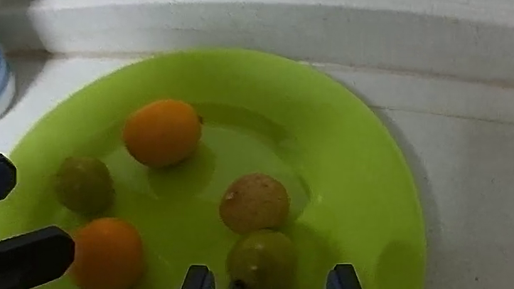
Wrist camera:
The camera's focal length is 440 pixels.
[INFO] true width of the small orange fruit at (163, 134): 38 millimeters.
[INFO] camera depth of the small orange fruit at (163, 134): 199 millimeters.
